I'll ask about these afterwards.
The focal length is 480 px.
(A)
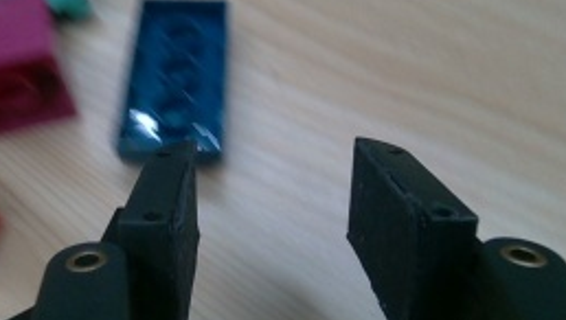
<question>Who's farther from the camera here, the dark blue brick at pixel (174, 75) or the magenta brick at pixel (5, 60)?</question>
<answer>dark blue brick</answer>
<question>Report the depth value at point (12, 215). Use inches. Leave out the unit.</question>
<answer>5.1</answer>
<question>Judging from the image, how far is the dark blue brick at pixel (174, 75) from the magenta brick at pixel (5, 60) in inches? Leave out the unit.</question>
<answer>2.0</answer>
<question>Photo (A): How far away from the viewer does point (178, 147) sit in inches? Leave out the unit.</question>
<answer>3.7</answer>
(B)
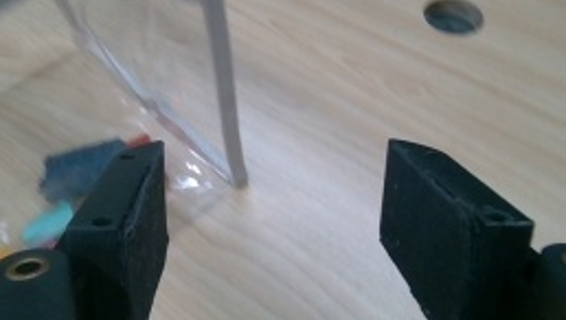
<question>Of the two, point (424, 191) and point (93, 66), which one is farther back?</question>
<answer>point (93, 66)</answer>
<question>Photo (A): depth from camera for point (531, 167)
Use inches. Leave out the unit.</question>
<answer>6.2</answer>
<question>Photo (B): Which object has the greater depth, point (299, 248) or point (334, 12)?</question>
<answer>point (334, 12)</answer>
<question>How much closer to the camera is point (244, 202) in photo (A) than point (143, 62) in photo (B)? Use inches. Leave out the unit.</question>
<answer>9.7</answer>
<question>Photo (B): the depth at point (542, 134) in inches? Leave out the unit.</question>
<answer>14.0</answer>
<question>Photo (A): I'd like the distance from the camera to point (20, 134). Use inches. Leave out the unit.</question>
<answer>5.6</answer>
